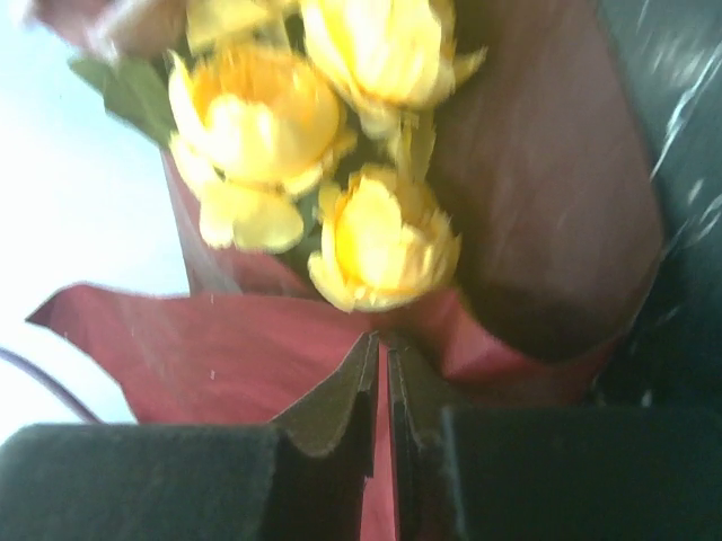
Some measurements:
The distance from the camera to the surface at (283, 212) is 12.5 cm.
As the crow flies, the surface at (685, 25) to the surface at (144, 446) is 10.1 cm.
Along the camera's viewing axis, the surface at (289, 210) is 12.6 cm out.
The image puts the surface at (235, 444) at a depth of 3.3 cm.
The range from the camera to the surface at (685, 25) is 8.1 cm.
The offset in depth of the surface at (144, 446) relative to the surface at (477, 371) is -7.6 cm.
